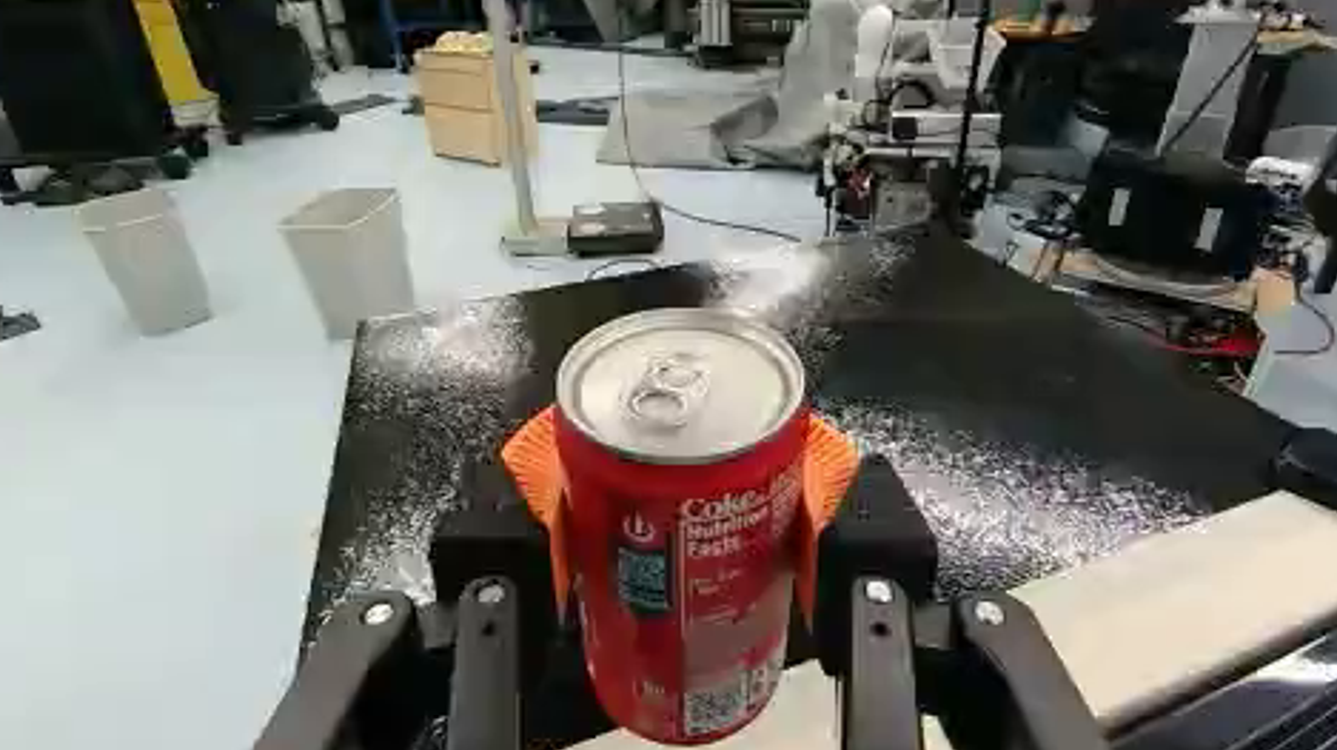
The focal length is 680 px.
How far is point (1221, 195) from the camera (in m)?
1.31
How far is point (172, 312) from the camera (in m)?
2.08
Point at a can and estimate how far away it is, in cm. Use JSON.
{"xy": [679, 403], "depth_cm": 14.2}
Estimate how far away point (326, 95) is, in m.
5.44
